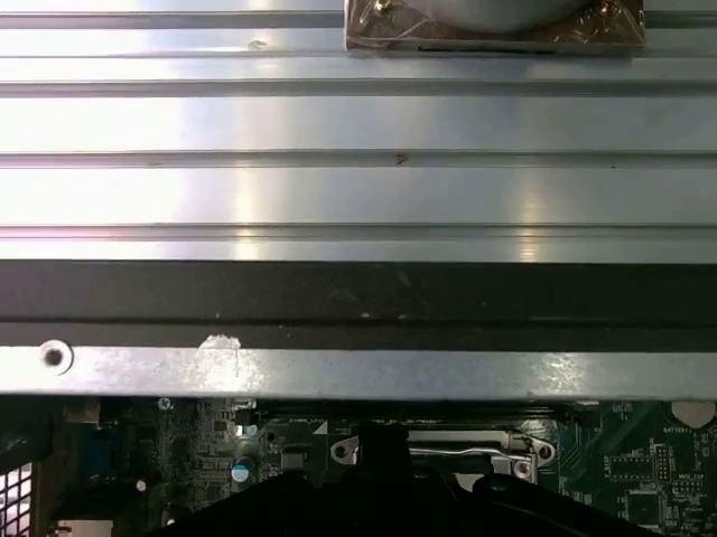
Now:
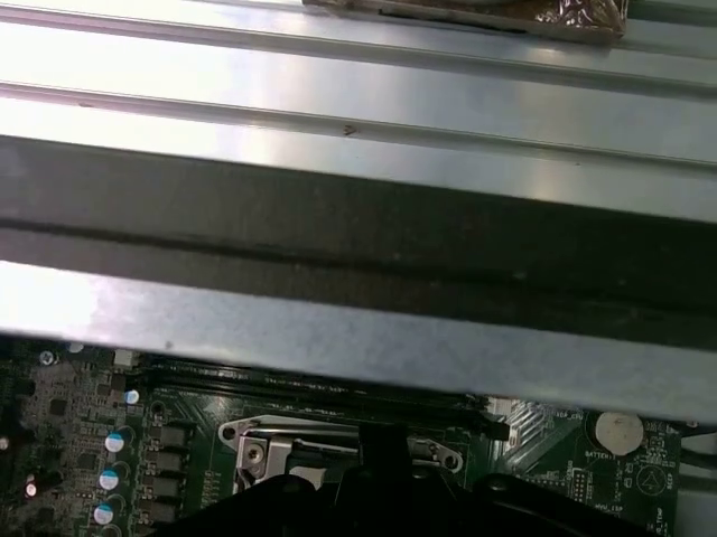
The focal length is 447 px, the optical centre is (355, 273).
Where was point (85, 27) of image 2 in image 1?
[148, 93]
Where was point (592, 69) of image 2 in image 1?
[616, 79]
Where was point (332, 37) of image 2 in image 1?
[376, 76]
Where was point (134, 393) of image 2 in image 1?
[254, 426]
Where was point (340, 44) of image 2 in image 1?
[384, 81]
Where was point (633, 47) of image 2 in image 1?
[657, 54]
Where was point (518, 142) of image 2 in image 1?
[558, 153]
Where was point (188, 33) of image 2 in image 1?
[243, 86]
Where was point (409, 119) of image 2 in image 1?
[456, 143]
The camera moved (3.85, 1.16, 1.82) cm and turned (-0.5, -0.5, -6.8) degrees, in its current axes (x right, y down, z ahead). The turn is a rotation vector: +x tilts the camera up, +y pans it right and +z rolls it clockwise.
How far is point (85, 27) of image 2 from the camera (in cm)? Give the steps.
Same point in image 1: (148, 93)
Lens distortion: small
Without the rotation = (148, 93) rotated by (0.5, 0.5, 6.8) degrees = (175, 66)
Parallax in x = 175 − 85 = 90 px
Pixels from centre = 175 − 355 = -180 px
Depth = (focal length × move right − pixels from centre × move ahead) ÷ parallax = (447 × 3.85 − (-180) × 1.82) ÷ 90 = (1720.95 − (-327.6)) ÷ 90 = 2048.55 ÷ 90 = 22.8 cm
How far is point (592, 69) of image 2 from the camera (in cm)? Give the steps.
Same point in image 1: (616, 79)
Lens distortion: small
Without the rotation = (616, 79) rotated by (0.5, 0.5, 6.8) degrees = (644, 106)
Parallax in x = 644 − 592 = 52 px
Pixels from centre = 644 − 355 = 289 px
Depth = (focal length × move right − pixels from centre × move ahead) ÷ parallax = (447 × 3.85 − 289 × 1.82) ÷ 52 = (1720.95 − 525.98) ÷ 52 = 1194.97 ÷ 52 = 23.0 cm
